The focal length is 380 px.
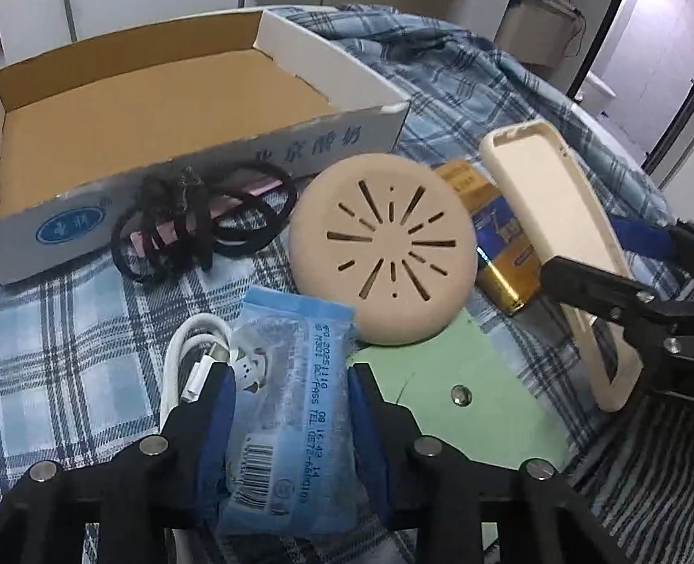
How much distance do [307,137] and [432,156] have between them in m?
0.109

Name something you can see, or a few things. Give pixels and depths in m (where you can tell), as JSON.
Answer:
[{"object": "open cardboard box", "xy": [208, 105], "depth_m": 0.223}, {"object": "blue tissue pack", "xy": [291, 389], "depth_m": 0.101}, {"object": "white coiled cable", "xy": [170, 373]}, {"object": "case", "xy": [557, 216], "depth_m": 0.167}, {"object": "green snap pouch", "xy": [465, 389], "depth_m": 0.154}]

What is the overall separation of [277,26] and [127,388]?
29.0 cm

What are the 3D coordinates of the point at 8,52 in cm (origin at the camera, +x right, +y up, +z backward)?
(-105.7, 76.0, -68.0)

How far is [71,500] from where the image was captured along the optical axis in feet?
0.172

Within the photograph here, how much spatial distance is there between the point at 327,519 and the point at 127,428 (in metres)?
0.077

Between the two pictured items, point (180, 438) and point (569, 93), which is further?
point (569, 93)

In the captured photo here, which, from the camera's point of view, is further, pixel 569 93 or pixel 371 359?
pixel 569 93

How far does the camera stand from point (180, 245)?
14.3cm

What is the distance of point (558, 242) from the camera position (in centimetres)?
16.2

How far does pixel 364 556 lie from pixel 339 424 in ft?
0.184

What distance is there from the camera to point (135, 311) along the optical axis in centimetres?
13.8

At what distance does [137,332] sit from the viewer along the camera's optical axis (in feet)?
0.436

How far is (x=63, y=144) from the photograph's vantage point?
17.4 centimetres

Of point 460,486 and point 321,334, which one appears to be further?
point 321,334

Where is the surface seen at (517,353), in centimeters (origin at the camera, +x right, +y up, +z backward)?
(8.4, -3.5, -17.1)

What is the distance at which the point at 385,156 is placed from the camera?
15.8cm

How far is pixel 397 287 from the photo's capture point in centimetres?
14.9
